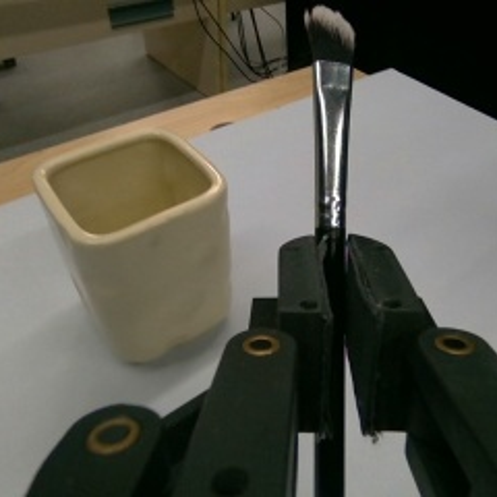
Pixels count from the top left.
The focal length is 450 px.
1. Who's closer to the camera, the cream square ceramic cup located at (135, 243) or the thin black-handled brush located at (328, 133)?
the thin black-handled brush
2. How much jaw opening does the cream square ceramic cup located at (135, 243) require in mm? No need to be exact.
81 millimeters
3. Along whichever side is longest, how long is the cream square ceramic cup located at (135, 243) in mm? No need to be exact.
126 millimeters
